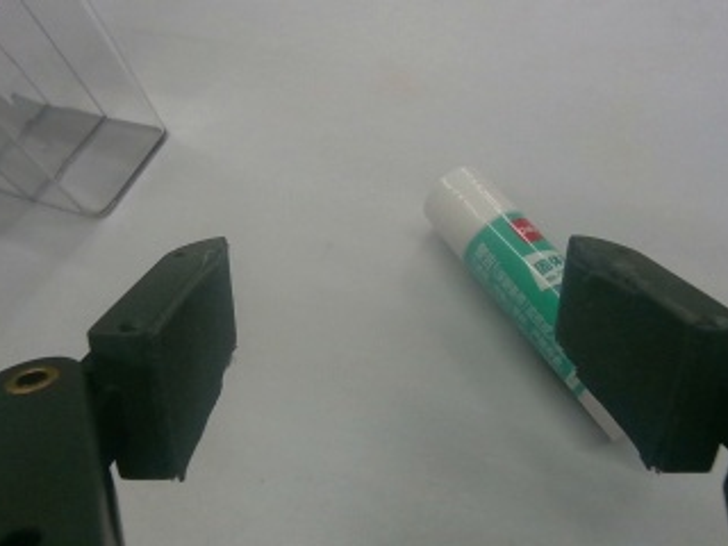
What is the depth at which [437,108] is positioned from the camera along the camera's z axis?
8.97 inches

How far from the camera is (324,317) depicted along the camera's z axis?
0.179 m

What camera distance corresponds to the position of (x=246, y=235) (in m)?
0.203

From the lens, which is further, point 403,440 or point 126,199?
point 126,199

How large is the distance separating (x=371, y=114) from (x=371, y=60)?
0.040 metres

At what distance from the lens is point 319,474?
0.151 m

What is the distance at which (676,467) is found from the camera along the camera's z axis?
7.6 centimetres

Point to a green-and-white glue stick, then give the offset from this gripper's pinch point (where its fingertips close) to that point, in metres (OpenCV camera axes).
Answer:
(510,278), offset (0.037, -0.005, 0.040)

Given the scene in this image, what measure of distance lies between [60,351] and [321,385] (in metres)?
0.104

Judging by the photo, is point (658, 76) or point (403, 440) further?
point (658, 76)

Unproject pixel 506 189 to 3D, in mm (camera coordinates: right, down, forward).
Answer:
(57, -33, 198)

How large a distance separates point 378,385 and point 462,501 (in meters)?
0.043

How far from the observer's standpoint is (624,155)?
0.653ft

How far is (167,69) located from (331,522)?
0.247 meters

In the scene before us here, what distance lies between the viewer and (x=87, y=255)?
209 mm

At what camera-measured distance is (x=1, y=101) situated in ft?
0.554

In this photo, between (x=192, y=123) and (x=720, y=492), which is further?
(x=192, y=123)

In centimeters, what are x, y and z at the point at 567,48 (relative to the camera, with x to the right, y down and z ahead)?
(9.8, -10.8, 23.7)
